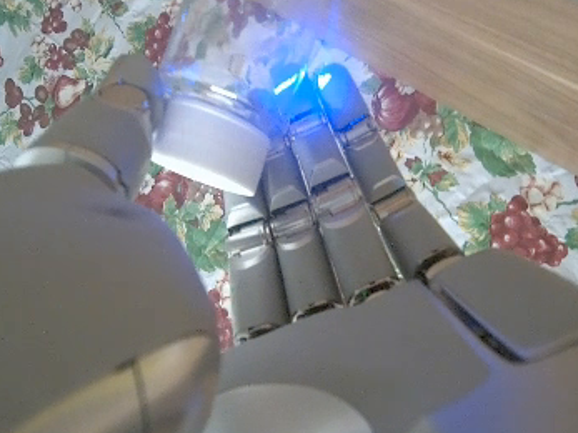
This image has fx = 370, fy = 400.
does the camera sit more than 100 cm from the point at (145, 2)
no
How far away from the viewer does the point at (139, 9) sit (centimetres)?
The range from the camera to the point at (139, 9) is 63.4 cm.
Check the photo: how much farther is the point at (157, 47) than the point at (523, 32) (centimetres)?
The depth of the point at (157, 47) minus the depth of the point at (523, 32) comes out to 33.4 cm.
